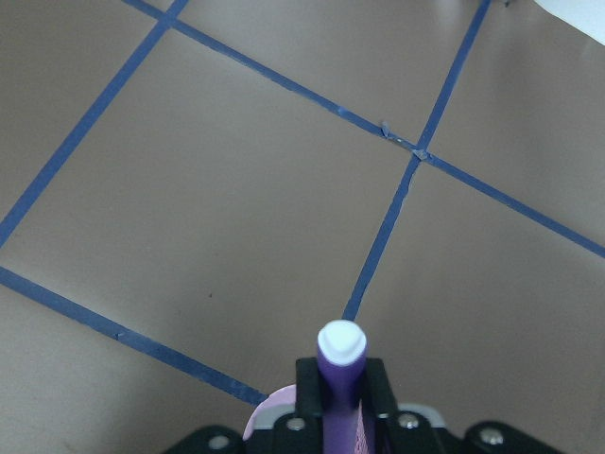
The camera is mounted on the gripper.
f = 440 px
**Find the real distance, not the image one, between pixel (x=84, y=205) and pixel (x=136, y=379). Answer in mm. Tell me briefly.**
The distance from pixel (x=84, y=205) to pixel (x=136, y=379) is 129 mm.

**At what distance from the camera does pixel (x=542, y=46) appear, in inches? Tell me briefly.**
The distance between the lens and pixel (x=542, y=46) is 17.9 in.

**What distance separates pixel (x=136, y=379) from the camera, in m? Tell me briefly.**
Pixel (x=136, y=379) sits 0.291 m from the camera.

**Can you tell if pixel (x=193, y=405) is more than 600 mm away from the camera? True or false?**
False

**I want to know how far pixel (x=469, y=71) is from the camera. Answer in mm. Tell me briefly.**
From where the picture was taken, pixel (x=469, y=71) is about 425 mm away.

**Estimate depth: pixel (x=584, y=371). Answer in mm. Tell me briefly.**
The range from the camera to pixel (x=584, y=371) is 358 mm.

